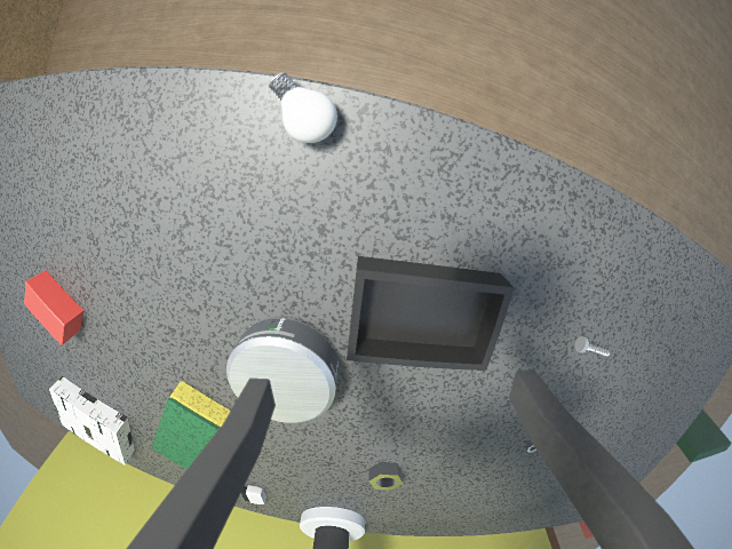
Please say if the plug at [254, 494] is on the left or right of the tool. Reply in plain English.
For the plug at [254, 494], it's left.
Would moving the gripper 22 cm in its pointing direction leave it still before the tray at [426, 315]? Answer yes or no.
No.
Along the approach direction, how far must the gripper still advance to reach the plug at [254, 494]? Reply in plain English.
Close to 11.4 cm.
Give the sideways, vertical and forward/back distances from the fingertips to the bulb at [304, 110]. Reply in plain English.
Go 4.5 cm left, 11.3 cm up and 8.3 cm forward.
